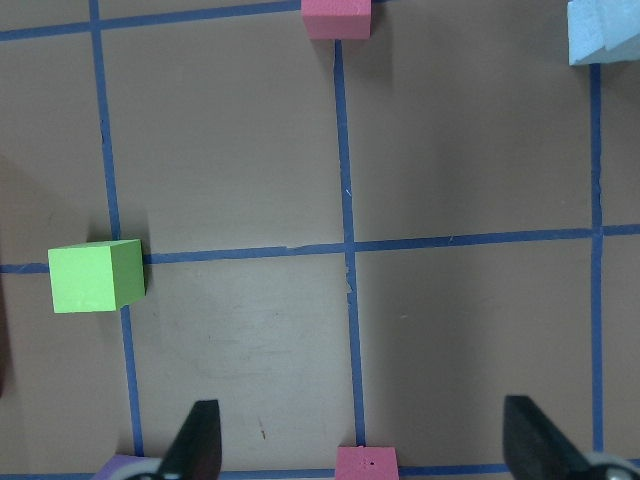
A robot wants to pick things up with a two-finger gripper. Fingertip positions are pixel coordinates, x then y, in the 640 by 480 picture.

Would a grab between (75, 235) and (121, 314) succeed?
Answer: Yes

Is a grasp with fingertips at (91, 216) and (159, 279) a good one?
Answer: No

